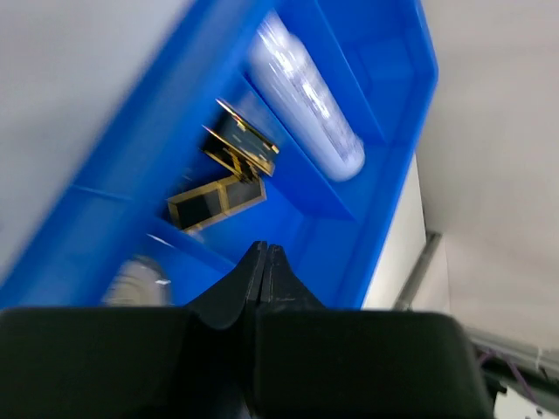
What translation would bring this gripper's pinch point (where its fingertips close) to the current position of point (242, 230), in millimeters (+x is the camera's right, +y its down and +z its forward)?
(-22, -3, 114)

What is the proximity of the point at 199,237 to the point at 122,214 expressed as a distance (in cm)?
11.1

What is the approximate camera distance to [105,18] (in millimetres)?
175

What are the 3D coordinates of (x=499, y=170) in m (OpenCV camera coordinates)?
(0.351, -0.067, 0.543)

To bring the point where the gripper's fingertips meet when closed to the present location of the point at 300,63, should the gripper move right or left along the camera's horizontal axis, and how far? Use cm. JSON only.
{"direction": "right", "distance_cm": 2.0}

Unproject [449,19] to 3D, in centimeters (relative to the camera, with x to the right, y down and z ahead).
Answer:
(22.8, -25.9, 45.5)

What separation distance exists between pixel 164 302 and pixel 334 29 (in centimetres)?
28.2

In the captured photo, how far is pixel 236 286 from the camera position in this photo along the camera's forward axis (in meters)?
0.094

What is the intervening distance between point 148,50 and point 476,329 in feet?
2.908

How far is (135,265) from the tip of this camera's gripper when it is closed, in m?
0.071

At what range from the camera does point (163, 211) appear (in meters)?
0.187

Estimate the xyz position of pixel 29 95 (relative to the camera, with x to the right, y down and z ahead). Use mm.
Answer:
(-114, -53, 155)

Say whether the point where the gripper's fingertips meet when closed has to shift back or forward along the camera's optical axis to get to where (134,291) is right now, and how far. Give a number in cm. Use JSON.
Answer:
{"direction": "forward", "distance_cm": 2.4}

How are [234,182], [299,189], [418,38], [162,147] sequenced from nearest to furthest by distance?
[162,147] → [234,182] → [299,189] → [418,38]

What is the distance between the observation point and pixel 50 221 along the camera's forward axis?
166 mm

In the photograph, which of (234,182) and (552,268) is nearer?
(234,182)

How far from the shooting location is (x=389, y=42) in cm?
30.9

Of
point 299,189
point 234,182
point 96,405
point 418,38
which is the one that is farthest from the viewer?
point 418,38

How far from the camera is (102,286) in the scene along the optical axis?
0.381 ft

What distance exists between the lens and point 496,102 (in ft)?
1.590

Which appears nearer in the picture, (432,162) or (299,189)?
(299,189)

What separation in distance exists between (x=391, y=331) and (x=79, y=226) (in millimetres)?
146

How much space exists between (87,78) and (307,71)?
0.133 meters

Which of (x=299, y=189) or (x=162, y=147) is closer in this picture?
(x=162, y=147)

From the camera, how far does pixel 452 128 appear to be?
21.41 inches

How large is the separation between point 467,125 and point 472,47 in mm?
115

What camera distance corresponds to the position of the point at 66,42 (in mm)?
163
